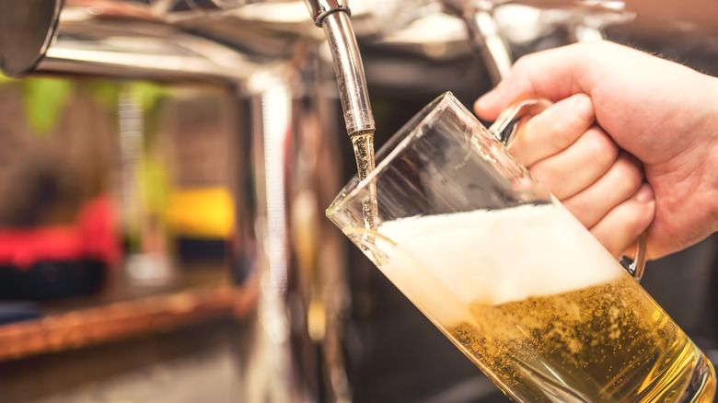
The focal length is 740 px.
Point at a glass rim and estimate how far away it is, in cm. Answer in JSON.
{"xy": [394, 151], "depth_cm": 32.1}
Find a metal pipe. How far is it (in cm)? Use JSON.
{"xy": [349, 74], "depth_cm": 31.4}
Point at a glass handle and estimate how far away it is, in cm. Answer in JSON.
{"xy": [507, 136], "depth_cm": 39.2}
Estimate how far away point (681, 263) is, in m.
0.470
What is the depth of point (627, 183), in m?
0.420
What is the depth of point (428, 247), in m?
0.319
